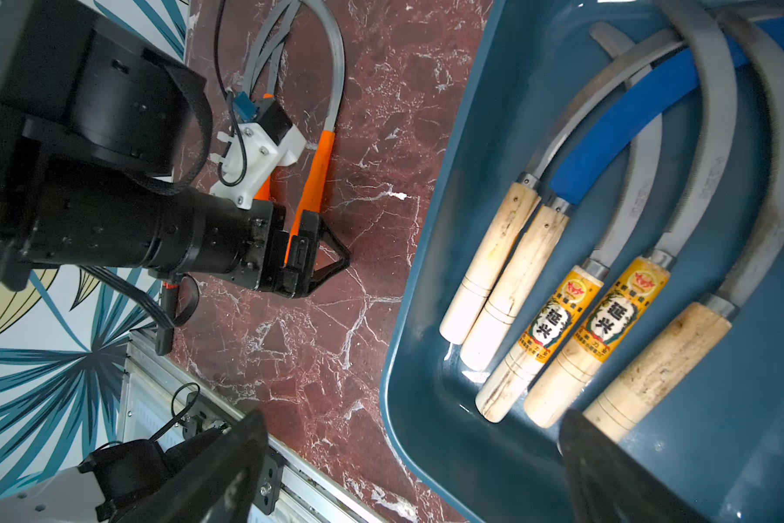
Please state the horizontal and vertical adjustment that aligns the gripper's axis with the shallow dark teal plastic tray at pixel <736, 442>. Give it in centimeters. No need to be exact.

It's 20 cm right and 9 cm down.

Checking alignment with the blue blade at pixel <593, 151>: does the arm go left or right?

Right.

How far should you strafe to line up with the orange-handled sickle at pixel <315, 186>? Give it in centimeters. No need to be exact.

11 cm left, approximately.

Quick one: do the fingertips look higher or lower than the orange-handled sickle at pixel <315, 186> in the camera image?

The fingertips are lower in the camera image.

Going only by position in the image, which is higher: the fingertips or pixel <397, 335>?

In the image, pixel <397, 335> appears higher than the fingertips.

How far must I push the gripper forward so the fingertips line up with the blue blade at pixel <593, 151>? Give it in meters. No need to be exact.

0.15 m in the pointing direction.

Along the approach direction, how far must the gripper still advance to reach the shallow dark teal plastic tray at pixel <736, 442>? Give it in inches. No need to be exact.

It's 2 in.

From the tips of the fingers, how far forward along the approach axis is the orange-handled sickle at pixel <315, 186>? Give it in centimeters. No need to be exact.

25 cm in the pointing direction.

